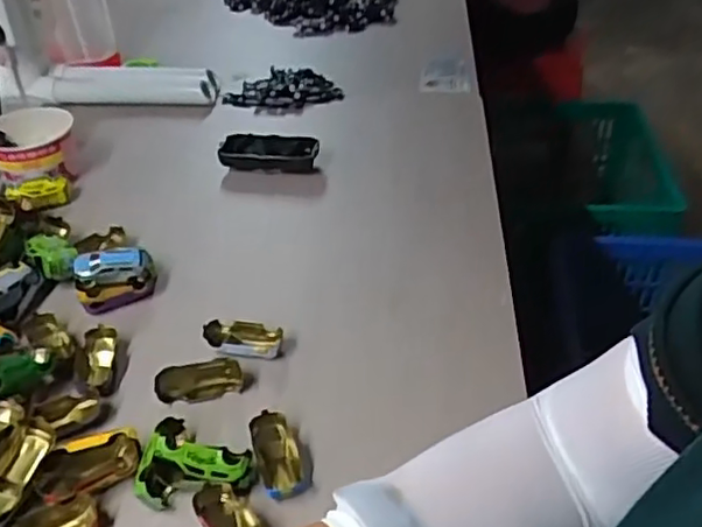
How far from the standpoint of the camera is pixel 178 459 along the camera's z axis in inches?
18.29

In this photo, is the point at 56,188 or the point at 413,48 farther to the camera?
the point at 413,48

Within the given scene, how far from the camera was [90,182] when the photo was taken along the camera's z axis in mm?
781

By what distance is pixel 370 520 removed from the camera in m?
0.368

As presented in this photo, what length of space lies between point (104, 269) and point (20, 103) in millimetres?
418

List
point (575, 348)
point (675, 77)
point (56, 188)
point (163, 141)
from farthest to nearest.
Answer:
point (675, 77) > point (575, 348) > point (163, 141) > point (56, 188)

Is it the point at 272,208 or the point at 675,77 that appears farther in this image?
the point at 675,77

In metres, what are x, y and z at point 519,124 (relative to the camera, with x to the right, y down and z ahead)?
(0.299, -0.247, 1.277)

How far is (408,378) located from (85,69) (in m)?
0.612

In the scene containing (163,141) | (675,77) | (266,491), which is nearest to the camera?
(266,491)

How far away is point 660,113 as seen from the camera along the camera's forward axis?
1433mm

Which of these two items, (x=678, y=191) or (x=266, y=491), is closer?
(x=266, y=491)

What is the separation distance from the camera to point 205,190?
76.3 cm

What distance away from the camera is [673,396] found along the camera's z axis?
12.37 inches

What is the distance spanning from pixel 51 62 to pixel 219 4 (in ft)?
0.823

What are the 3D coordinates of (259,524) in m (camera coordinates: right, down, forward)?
(-0.056, 0.160, 0.442)

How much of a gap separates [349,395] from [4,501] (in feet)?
0.806

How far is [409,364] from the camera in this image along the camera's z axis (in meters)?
0.596

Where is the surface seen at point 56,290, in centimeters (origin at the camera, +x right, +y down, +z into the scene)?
(-26.5, 2.5, 64.9)

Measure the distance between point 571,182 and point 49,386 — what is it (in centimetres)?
108.7

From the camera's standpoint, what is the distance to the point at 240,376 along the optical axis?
0.561m

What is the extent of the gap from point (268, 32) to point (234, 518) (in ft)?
2.369

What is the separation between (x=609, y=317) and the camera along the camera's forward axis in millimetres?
1199
